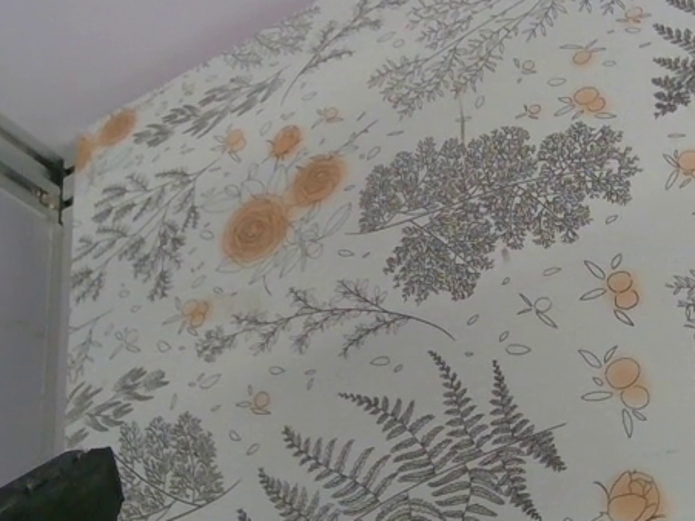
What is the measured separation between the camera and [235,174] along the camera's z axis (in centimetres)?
38.1

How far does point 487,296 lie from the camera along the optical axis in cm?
27.7

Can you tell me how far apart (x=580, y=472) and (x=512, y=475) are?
24mm

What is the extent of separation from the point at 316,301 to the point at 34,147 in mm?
284

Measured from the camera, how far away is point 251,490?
0.287 m

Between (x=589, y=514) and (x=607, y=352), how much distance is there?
0.058m

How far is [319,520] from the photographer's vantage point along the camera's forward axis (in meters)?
0.267

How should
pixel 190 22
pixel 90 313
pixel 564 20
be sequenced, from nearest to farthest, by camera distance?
pixel 564 20
pixel 90 313
pixel 190 22

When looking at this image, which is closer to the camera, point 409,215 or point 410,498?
point 410,498

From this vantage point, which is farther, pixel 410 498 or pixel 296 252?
pixel 296 252

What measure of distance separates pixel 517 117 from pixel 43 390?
322mm

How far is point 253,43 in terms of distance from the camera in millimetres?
430

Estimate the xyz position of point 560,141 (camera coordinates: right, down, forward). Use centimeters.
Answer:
(9.7, -5.4, 29.4)

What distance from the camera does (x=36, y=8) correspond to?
41.3cm

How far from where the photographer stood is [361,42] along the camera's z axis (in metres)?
0.386

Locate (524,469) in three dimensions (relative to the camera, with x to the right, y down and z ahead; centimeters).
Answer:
(6.5, 7.6, 23.9)

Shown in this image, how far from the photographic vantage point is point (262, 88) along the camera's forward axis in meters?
0.405

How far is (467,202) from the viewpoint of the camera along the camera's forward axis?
0.303m

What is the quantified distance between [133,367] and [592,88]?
263 mm

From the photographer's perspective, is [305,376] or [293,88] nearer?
[305,376]

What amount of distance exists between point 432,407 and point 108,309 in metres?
0.200

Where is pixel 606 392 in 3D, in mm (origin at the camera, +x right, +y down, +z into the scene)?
(95, 48, 237)

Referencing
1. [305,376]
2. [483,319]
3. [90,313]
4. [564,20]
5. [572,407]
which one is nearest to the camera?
[572,407]
